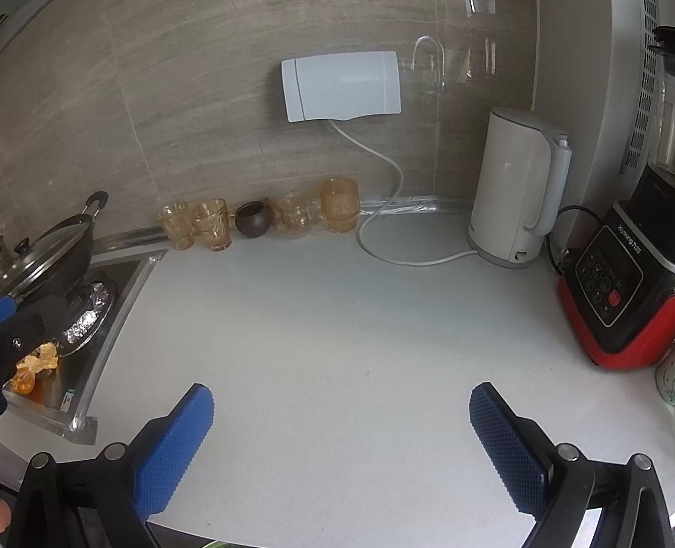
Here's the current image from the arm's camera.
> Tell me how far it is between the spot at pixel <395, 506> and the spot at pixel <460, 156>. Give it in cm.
59.3
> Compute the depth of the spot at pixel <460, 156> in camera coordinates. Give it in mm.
554
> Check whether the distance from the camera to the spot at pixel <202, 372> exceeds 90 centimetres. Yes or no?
No.
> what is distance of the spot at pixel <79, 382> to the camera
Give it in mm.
370
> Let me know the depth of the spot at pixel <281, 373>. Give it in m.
0.382
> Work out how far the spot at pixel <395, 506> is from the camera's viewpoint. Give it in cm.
24.5
